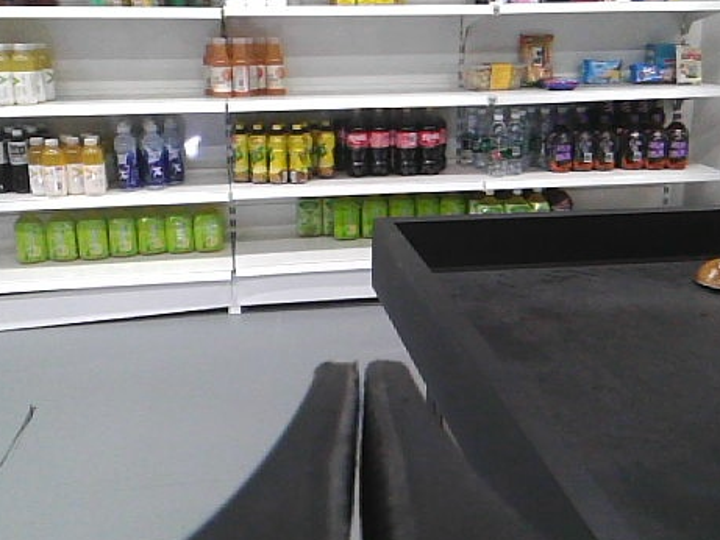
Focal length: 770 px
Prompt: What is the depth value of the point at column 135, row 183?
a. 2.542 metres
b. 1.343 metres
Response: a

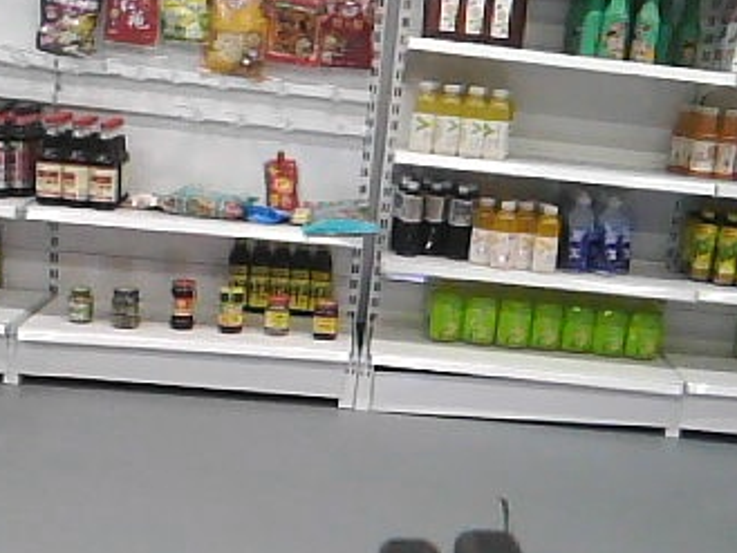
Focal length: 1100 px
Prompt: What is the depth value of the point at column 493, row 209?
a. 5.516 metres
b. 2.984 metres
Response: b

